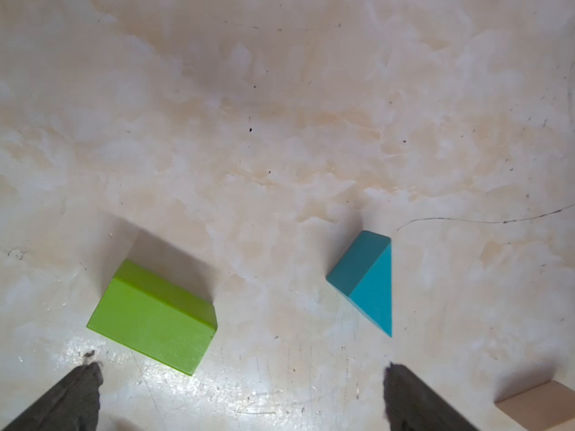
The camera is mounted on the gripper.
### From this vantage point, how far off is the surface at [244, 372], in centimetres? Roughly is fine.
20 centimetres from the camera.

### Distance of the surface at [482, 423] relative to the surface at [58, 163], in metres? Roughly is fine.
~0.35 metres

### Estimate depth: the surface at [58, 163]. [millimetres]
The depth is 146 millimetres.

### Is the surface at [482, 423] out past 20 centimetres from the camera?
Yes.

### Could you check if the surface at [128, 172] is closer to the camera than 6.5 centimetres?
No.

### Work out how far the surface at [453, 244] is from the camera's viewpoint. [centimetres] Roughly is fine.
24 centimetres or so.

